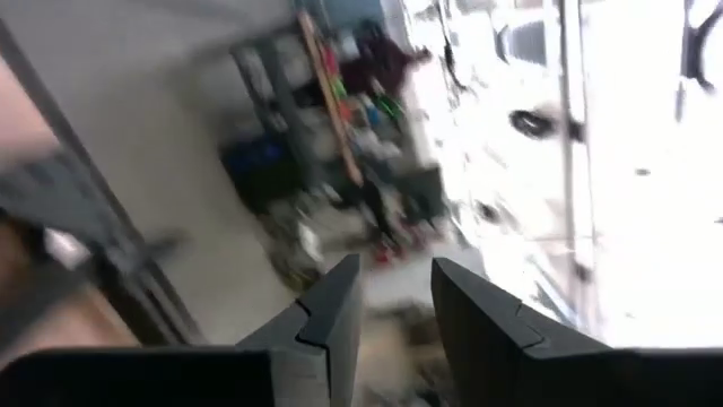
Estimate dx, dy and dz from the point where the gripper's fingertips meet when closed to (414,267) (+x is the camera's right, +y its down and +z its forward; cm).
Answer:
(54.8, 65.5, 402.3)

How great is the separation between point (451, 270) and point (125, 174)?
1.75 meters

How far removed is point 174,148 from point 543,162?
288.5cm

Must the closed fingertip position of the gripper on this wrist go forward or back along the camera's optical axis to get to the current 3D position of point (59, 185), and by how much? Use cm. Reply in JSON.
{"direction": "forward", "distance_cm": 8.3}

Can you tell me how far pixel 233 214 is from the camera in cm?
227.0

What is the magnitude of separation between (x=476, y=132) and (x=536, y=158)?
0.59 metres

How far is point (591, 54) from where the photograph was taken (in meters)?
2.63

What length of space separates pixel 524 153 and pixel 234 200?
251.3cm

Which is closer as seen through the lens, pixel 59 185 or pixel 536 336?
pixel 536 336

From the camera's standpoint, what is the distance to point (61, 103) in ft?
4.30

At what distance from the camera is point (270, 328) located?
0.212 feet

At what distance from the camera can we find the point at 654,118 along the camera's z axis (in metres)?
2.55

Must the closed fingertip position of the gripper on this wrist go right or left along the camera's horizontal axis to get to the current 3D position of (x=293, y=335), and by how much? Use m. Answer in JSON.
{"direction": "left", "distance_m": 0.022}

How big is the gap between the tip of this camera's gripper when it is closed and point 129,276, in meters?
0.20

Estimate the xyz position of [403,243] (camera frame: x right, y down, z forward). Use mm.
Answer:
(361, 331, 3366)

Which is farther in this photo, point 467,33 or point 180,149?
point 467,33

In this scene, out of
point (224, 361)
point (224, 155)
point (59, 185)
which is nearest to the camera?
point (224, 361)

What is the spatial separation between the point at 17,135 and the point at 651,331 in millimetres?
4082

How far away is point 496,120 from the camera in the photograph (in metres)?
3.37

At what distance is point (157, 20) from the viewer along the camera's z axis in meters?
2.01

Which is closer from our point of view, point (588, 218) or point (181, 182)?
point (181, 182)

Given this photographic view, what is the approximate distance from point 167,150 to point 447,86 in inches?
100.07

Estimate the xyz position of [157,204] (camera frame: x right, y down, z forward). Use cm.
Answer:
(-93.7, -1.6, 164.7)

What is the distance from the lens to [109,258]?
216 mm

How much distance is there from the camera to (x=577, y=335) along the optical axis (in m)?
0.06

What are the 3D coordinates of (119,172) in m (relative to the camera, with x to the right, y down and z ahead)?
(-1.002, -0.144, 1.481)

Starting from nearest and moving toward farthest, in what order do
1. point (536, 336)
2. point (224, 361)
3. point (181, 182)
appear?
point (224, 361)
point (536, 336)
point (181, 182)
